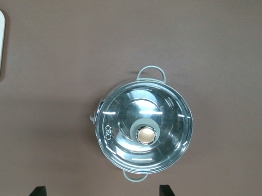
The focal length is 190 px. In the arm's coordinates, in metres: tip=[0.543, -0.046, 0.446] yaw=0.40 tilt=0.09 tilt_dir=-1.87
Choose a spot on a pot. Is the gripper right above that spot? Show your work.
Pot: pixel (143, 128)
Going straight down, the gripper lands at: (118, 115)
Offset right in the picture ~ 0.059 m
Offset up in the picture ~ -0.009 m
Picture right, in the arm's axes = (cos(yaw), sin(yaw)) = (cos(0.40), sin(0.40)) = (0.921, 0.389)
Picture up, in the arm's axes = (-sin(yaw), cos(yaw)) = (-0.389, 0.921)
Move = offset right * picture right + offset up * picture up = 0.059 * (0.921, 0.389) + (-0.009) * (-0.389, 0.921) = (0.058, 0.015) m
Goal = tip + move = (0.543, -0.046) + (0.058, 0.015) = (0.601, -0.031) m
Distance to move = sqrt(0.058**2 + 0.015**2) = 0.060 m
Lined up (within 0.02 m)? 0.060 >= 0.02, so no
